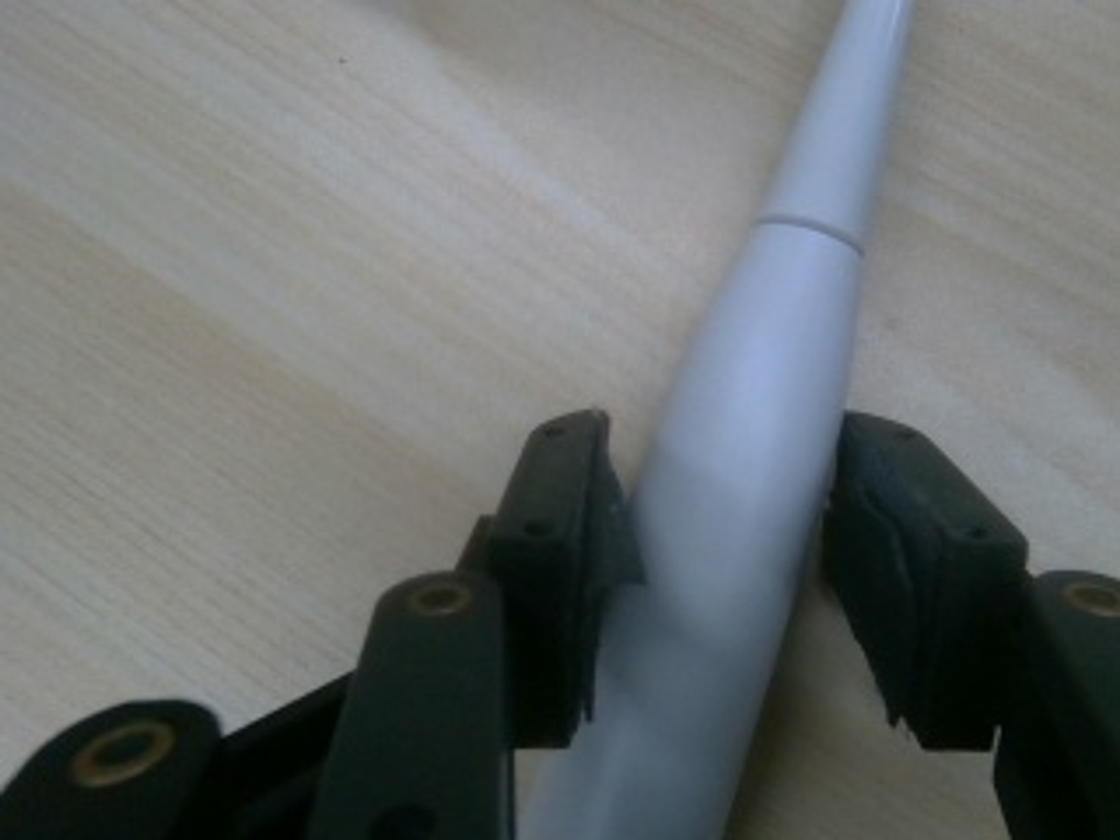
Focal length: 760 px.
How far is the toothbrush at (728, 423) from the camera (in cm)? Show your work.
Physical size ≈ 2.1 cm
Endpoints: (666, 404), (834, 456)
Size in the image = √((834 − 666)² + (456 − 404)²) = 176 px
Depth = focal length × physical size ÷ size in the image = 760 × 2.1 ÷ 176 = 9.1 cm
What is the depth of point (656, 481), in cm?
9.1
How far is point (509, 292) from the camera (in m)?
0.124
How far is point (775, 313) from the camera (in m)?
0.091
